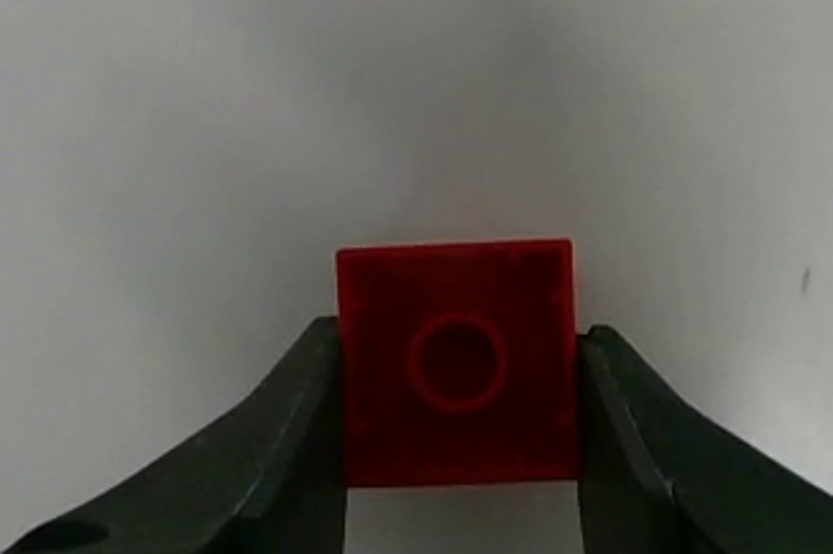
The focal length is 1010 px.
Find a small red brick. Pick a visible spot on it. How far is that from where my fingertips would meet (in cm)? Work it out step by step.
Where the fingertips would meet: pixel (464, 350), depth ≈ 14.9 cm
Small red brick: pixel (458, 307), depth ≈ 13.4 cm
Ahead = object depth − fingertip depth = 13.4 − 14.9 = -1.5 cm
Right of the fingertips ≈ -0.1 cm
Down from the fingertips ≈ -0.8 cm
Total distance = √(ahead² + right² + down²) = √((-1.5)² + (-0.1)² + (-0.8)²) = 1.7 cm
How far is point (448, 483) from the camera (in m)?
0.134
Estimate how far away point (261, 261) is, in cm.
16.0
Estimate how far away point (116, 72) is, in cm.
16.5
